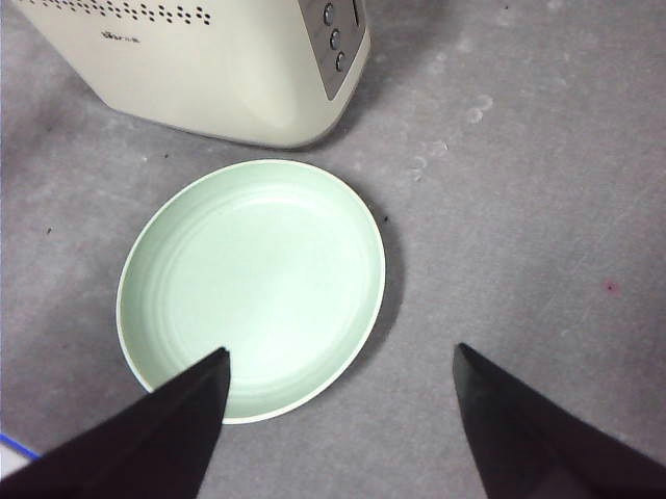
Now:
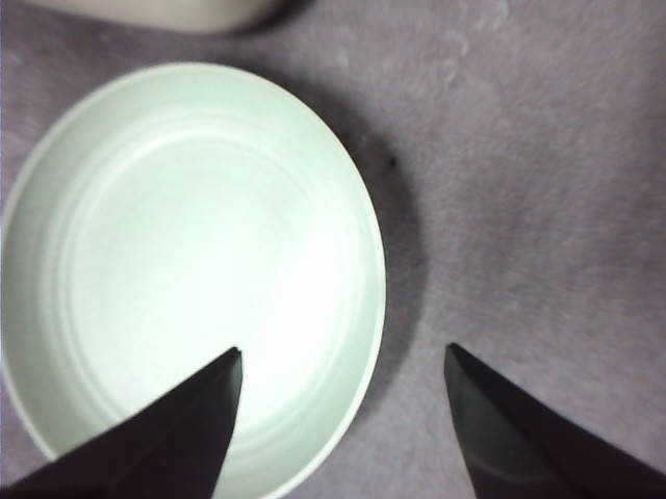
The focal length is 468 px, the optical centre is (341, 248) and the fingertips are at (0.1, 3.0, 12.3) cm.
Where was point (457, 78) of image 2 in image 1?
[421, 178]
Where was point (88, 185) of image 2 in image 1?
[193, 228]
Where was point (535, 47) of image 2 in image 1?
[461, 164]
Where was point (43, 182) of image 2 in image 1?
[162, 225]
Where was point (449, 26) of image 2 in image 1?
[416, 153]
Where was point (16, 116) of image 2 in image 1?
[139, 191]
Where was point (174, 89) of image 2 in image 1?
[262, 171]
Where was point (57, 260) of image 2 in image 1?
[162, 272]
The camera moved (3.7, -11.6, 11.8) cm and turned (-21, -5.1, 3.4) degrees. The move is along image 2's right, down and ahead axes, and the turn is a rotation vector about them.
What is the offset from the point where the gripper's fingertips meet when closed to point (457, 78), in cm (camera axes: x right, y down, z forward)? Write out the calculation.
In image 1: (421, 178)
Lens distortion: small
Without the rotation = (421, 178) rotated by (21, 5.1, -3.4) degrees = (469, -28)
Parallax in y = -28 - 78 = -106 px
Pixels from centre = -28 - 248 = -276 px
Depth = (focal length * move down - pixels from centre * move ahead) / parallax = (468 * (-11.6) - (-276) * 11.8) / (-106) = (-5428.8 - (-3256.8)) / (-106) = -2172 / (-106) = 20.5 cm
Right of the camera = (x - centre x) * depth / focal length = (457 - 341) * 20.5 / 468 = 5.1 cm
Down from the camera = (y - centre y) * depth / focal length = (78 - 248) * 20.5 / 468 = -7.4 cm
From the fingertips = (right, down, depth) - fingertips = (5.1, -7.4, 20.5) - (0.1, 3.0, 12.3) = (5.0, -10.4, 8.2) cm
Between the fingers? no
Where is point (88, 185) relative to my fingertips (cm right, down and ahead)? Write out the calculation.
In image 1: (193, 228)
Lens distortion: small
Without the rotation = (193, 228) rotated by (21, 5.1, -3.4) degrees = (221, 56)
Parallax in x = 221 - 88 = 133 px
Pixels from centre = 221 - 341 = -120 px
Depth = (focal length * move right - pixels from centre * move ahead) / parallax = (468 * 3.7 - (-120) * 11.8) / 133 = (1731.6 - (-1416)) / 133 = 3147.6 / 133 = 23.7 cm
Right of the camera = (x - centre x) * depth / focal length = (88 - 341) * 23.7 / 468 = -12.8 cm
Down from the camera = (y - centre y) * depth / focal length = (185 - 248) * 23.7 / 468 = -3.2 cm
From the fingertips = (right, down, depth) - fingertips = (-12.8, -3.2, 23.7) - (0.1, 3.0, 12.3) = (-12.9, -6.2, 11.4) cm
Between the fingers? no
